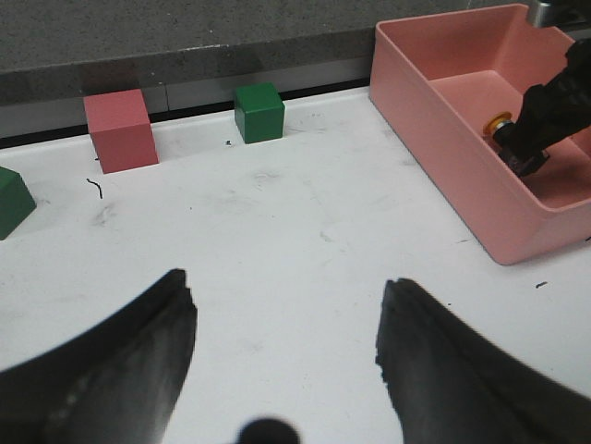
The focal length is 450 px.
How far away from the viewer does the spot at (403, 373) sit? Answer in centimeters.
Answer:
10.2cm
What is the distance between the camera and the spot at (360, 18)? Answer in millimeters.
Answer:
571mm
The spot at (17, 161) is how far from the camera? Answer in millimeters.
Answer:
499mm
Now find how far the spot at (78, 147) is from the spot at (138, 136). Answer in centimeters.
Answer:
9.5cm
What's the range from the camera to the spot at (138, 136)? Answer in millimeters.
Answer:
475mm
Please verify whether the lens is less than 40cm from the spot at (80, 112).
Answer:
No
